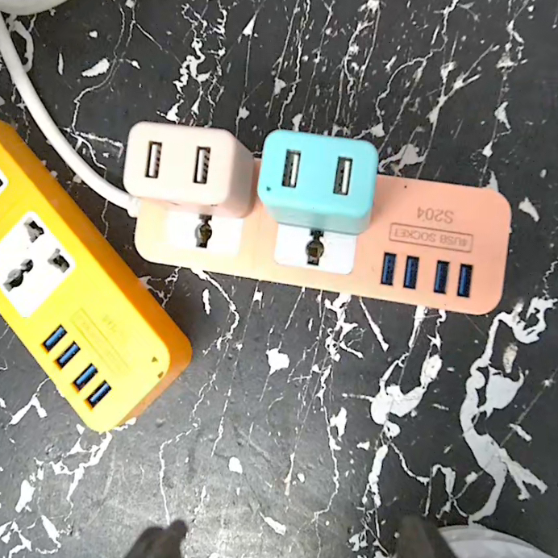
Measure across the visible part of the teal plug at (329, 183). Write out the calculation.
Physical span ≈ 4.0 cm
Edge pixels: (258, 174), (374, 190)
Apparent span = sqrt((374 - 258)^2 + (190 - 174)^2) = 117 px
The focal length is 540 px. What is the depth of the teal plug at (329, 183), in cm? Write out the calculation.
Depth = focal length * physical span / apparent span = 540 * 4.0 / 117 = 18.5 cm
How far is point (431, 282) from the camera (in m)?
0.23
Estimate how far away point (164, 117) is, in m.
0.28
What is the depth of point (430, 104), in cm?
26.1
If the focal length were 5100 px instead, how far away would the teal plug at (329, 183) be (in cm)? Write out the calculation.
Depth = focal length * physical span / apparent span = 5100 * 4.0 / 117 = 174.4 cm
